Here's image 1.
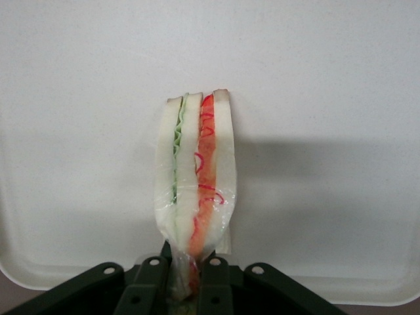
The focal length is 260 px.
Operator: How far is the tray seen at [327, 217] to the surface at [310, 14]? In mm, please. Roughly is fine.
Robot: 158 mm
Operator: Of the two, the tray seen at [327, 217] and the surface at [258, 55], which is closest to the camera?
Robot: The surface at [258, 55]
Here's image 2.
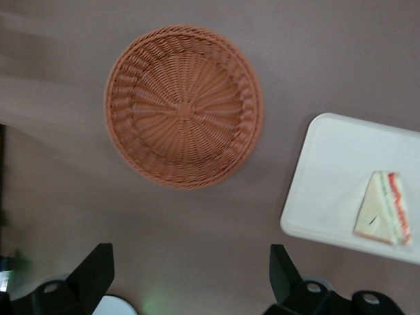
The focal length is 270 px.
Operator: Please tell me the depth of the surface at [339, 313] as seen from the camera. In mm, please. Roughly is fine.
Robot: 96 mm
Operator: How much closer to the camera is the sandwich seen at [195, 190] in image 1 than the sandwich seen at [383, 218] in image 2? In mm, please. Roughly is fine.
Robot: 407 mm
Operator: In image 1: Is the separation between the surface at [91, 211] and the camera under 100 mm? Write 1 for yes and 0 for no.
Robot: 0
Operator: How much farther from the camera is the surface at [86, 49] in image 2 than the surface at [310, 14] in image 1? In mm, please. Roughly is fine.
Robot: 352 mm
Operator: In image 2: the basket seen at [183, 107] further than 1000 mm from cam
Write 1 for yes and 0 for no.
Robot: 0
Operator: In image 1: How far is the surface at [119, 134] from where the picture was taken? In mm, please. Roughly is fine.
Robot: 205 mm
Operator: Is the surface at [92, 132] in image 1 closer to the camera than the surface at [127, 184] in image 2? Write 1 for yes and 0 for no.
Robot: 1
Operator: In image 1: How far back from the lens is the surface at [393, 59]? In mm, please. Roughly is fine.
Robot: 182 mm
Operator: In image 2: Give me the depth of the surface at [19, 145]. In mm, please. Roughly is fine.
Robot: 587 mm
